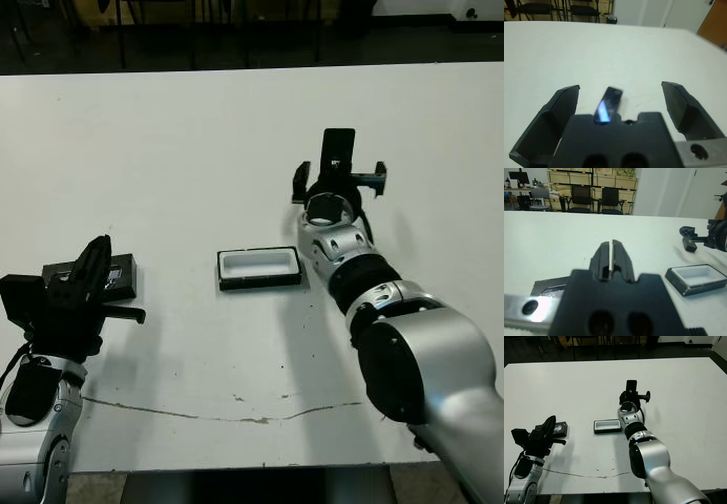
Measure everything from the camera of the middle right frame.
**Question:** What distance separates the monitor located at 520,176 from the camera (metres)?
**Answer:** 2.57

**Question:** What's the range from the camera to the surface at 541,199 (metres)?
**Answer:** 2.30

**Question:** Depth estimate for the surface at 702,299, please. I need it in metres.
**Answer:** 0.16

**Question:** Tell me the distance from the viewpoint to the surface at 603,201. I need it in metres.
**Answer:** 2.14

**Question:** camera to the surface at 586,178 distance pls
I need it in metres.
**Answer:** 2.44

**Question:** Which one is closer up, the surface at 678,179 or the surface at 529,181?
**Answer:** surface at 678,179

